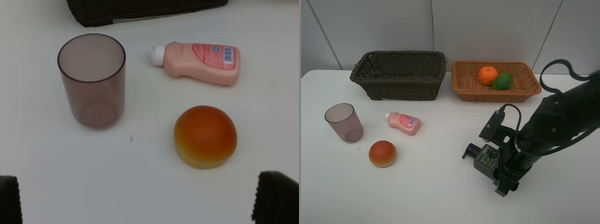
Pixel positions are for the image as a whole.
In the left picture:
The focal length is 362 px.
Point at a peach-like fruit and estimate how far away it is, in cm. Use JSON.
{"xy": [205, 136], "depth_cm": 37.5}
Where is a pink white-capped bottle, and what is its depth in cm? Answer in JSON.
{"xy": [198, 61], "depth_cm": 45.1}
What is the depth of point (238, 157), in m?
0.408
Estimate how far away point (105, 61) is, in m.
0.389
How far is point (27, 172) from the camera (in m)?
0.396
